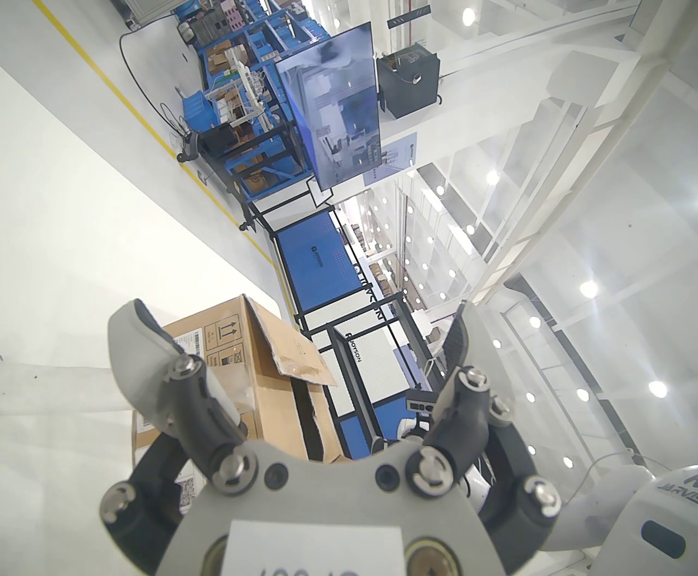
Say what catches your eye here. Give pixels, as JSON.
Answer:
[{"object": "box", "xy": [244, 354]}]

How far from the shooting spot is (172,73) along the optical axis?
2.751m

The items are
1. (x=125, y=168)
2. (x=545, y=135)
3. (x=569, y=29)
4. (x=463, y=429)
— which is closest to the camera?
(x=463, y=429)

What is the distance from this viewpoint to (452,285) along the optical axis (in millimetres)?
5824

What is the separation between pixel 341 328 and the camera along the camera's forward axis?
3.460 m

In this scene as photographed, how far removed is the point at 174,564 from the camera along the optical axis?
0.154 feet

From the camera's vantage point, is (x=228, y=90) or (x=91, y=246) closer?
(x=91, y=246)

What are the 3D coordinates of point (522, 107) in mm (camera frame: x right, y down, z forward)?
(2654, -2609, 3448)

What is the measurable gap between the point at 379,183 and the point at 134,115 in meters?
3.069

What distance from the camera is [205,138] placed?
2.363 m

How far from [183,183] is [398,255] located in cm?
476.7

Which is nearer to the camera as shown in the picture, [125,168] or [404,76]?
[125,168]

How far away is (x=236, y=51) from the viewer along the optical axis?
3.851m

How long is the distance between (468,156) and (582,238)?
2.305 m

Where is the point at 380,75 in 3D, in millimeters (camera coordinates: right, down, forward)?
(561, -2607, 3009)

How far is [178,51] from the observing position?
325.3 cm

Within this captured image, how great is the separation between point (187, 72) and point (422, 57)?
303.5cm

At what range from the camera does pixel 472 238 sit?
17.313 ft
